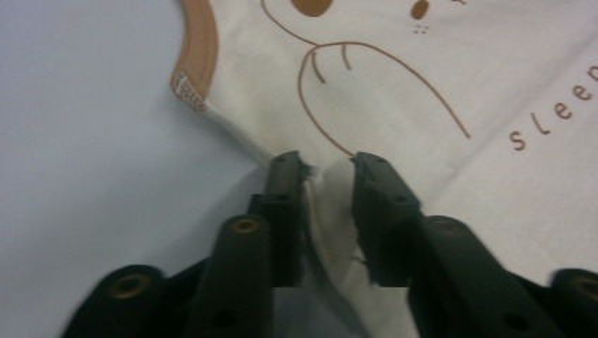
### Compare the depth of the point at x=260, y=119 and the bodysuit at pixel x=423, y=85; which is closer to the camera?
the point at x=260, y=119

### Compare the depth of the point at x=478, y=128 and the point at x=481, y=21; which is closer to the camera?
the point at x=478, y=128

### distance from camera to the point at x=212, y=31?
about 13 centimeters

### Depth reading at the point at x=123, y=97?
about 12 centimeters

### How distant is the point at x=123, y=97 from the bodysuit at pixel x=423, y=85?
about 12 centimeters

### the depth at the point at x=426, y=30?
about 14 centimeters

